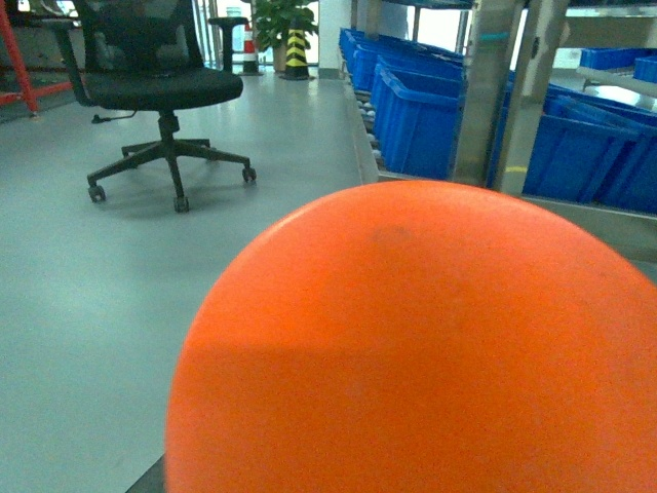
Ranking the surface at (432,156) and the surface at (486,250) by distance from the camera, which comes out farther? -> The surface at (432,156).
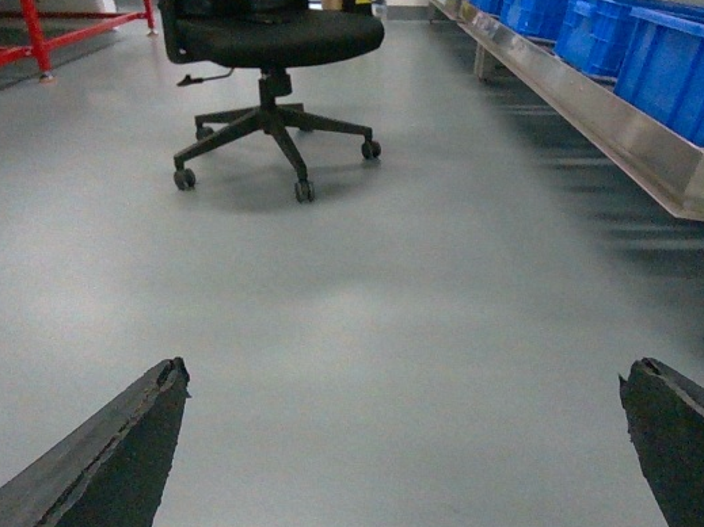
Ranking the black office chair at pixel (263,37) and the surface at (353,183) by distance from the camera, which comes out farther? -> The surface at (353,183).
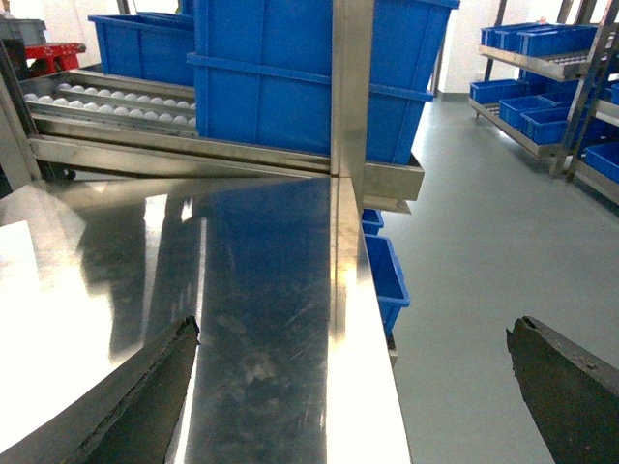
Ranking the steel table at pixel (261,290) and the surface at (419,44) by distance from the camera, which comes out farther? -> The surface at (419,44).
